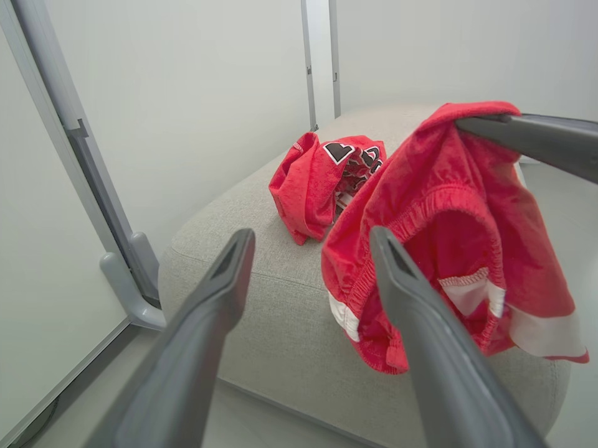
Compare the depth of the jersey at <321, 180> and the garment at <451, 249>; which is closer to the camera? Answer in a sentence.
The garment is closer to the camera.
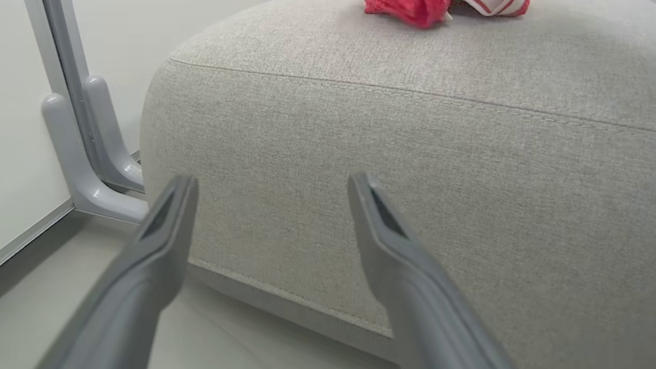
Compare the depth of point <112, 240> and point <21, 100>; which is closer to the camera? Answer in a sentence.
Point <21, 100> is closer to the camera.
